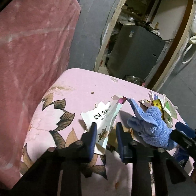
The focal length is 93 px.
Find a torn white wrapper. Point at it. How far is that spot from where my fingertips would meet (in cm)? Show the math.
Where the fingertips would meet: at (105, 125), depth ≈ 13.1 cm
Torn white wrapper: at (103, 119), depth ≈ 14.3 cm
Forward = object depth - fingertip depth = 14.3 - 13.1 = 1.2 cm
Right of the fingertips ≈ -0.3 cm
Down from the fingertips ≈ -0.7 cm
Distance = √(forward² + right² + down²) = √(1.2² + (-0.3)² + (-0.7)²) = 1.4 cm
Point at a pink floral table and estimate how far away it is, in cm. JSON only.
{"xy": [78, 84], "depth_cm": 20.9}
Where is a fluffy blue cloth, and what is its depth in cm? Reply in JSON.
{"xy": [150, 123], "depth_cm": 12.7}
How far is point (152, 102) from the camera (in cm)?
19.8
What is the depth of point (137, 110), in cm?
13.8
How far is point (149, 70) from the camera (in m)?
1.180
